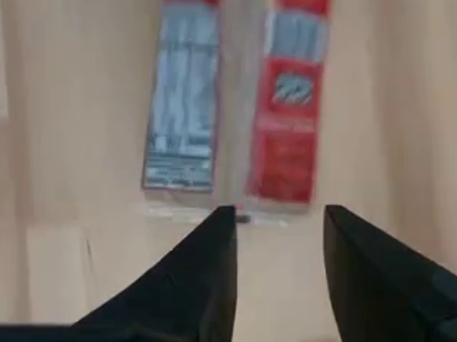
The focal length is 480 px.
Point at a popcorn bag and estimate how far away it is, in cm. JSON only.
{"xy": [232, 143], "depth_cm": 29.5}
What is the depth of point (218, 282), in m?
0.07
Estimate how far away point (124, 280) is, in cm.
31.5
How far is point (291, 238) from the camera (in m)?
0.30
